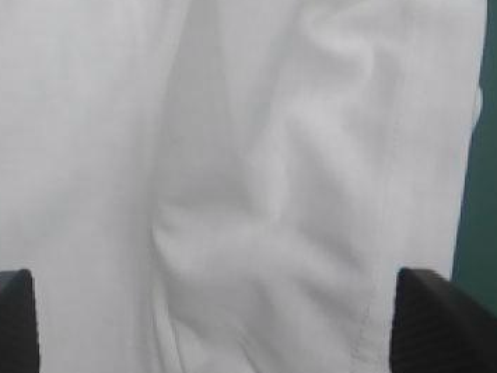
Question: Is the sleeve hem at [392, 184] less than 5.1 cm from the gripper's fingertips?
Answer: no

